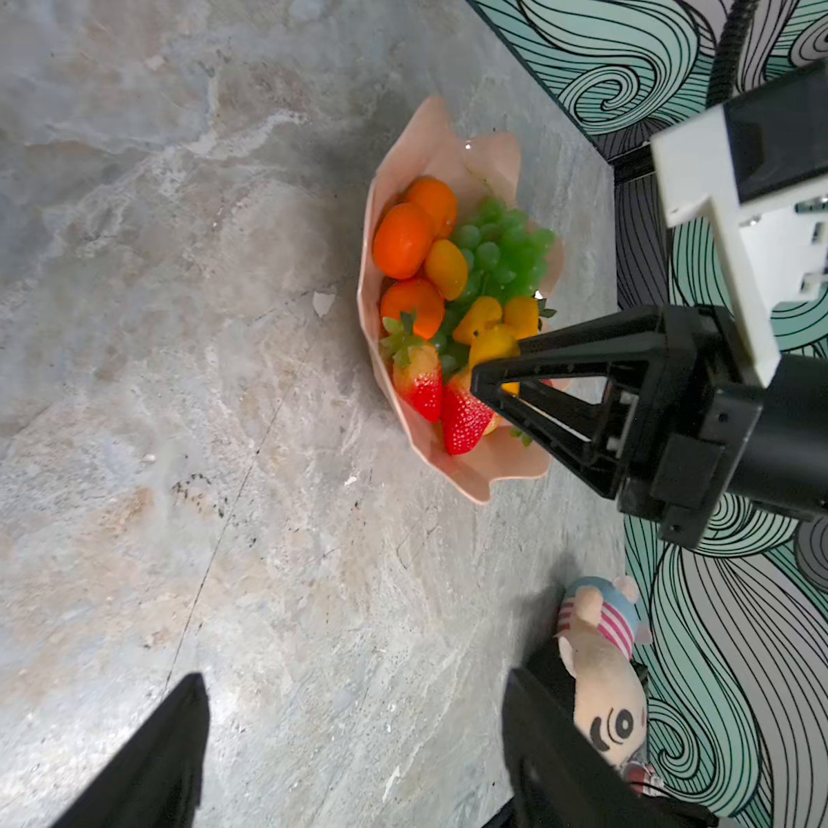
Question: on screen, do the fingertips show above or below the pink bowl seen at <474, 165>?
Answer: The fingertips appear below the pink bowl seen at <474, 165> in the image.

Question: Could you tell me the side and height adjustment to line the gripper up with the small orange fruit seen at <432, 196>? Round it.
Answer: 0.06 meters right and 0.08 meters up, then it's aligned.

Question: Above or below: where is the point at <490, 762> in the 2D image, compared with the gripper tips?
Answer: In the 2D image, the point at <490, 762> is below the gripper tips.

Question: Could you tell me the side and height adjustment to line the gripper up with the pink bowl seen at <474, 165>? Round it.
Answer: 0.09 meters right and 0.09 meters up, then it's aligned.

